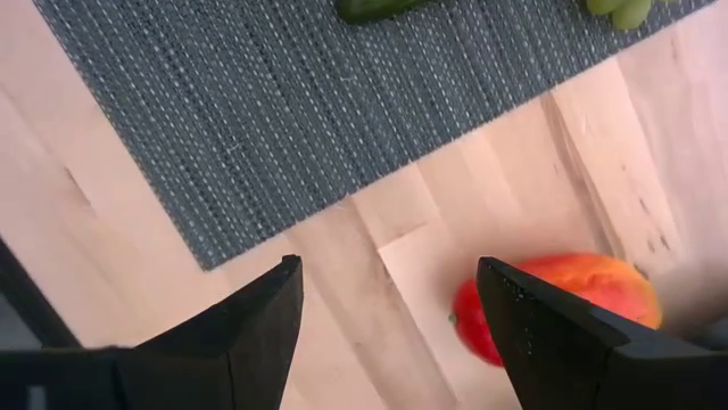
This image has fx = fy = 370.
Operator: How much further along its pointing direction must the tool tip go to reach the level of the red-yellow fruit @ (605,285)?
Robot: 7.5 centimetres.
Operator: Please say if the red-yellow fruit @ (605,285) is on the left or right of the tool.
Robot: Right.
